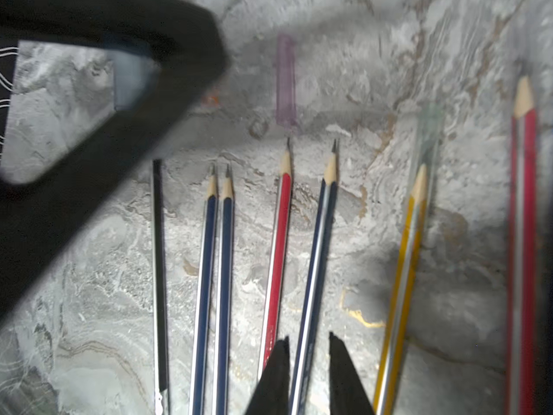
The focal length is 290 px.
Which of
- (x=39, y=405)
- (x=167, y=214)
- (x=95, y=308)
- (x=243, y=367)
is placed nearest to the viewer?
(x=243, y=367)

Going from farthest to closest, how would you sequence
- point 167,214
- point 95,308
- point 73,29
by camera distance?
1. point 95,308
2. point 167,214
3. point 73,29

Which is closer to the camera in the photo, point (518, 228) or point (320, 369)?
point (518, 228)

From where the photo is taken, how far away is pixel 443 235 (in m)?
0.107

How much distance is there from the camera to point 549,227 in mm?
87

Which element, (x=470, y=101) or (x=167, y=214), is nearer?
(x=470, y=101)

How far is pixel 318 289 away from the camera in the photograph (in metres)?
0.138

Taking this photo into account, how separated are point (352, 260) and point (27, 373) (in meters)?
0.366

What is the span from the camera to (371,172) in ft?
0.416

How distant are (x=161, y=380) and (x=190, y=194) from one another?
0.359 feet

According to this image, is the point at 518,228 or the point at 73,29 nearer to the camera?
the point at 73,29

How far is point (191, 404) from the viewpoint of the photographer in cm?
17.8

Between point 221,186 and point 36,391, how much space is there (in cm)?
28.8

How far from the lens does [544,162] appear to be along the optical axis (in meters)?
0.089

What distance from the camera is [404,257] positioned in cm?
11.1

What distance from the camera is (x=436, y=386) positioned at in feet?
0.347

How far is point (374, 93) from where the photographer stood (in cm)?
12.8

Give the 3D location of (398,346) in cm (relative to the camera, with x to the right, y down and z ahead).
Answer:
(4.9, 5.1, 11.3)

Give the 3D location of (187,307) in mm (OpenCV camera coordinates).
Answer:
(-54, 58, 194)

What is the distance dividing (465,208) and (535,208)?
21 mm

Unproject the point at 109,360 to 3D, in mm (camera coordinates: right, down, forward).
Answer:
(-124, 106, 243)

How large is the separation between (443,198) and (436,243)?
0.055ft

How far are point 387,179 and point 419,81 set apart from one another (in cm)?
4.1
